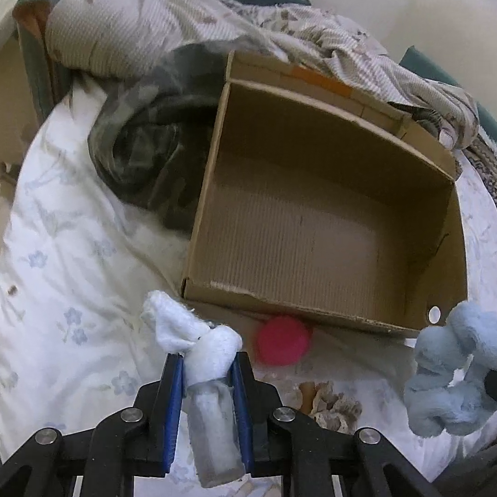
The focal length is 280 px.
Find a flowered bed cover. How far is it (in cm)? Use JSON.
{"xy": [62, 295], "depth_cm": 23.6}
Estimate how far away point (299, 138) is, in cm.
25.3
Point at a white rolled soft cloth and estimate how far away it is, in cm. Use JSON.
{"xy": [210, 346], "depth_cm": 11.2}
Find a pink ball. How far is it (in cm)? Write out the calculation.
Pixel: (281, 341)
Edges: (252, 341), (311, 341)
Span in pixels = 311 − 252 = 59 px
Real span ≈ 5.2 cm
Depth = focal length × real span ÷ span in pixels = 280 × 5.2 ÷ 59 = 24.7 cm
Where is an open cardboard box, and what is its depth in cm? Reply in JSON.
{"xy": [325, 230], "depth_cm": 29.8}
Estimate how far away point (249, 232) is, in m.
0.287
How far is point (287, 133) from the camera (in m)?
0.250
